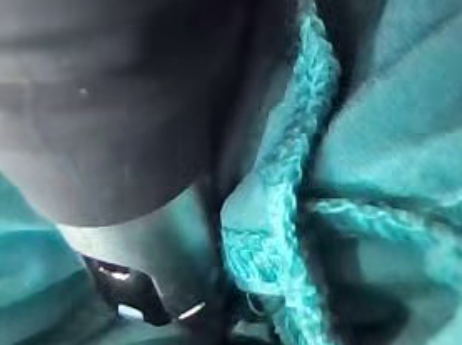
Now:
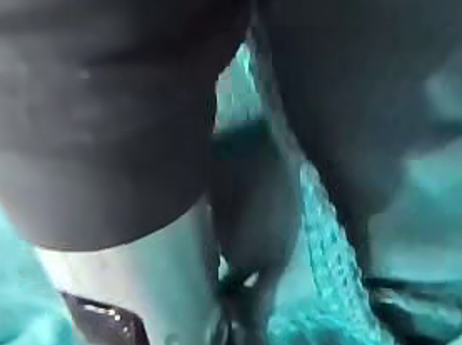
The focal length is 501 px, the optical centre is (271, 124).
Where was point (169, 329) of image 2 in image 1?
moved
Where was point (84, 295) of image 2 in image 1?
on the gripper
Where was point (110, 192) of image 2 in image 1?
on the gripper
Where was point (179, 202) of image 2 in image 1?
on the gripper
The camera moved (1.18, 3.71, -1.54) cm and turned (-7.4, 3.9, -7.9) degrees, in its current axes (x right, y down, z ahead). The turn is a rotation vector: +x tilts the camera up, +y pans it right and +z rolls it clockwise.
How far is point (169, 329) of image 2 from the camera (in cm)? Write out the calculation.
Match in image 1: it moved, so can't triangulate
Depth ≈ 8.1 cm
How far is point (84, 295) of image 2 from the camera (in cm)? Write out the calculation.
Match in image 1: it moves with the camera, so can't triangulate
Depth ≈ 7.6 cm
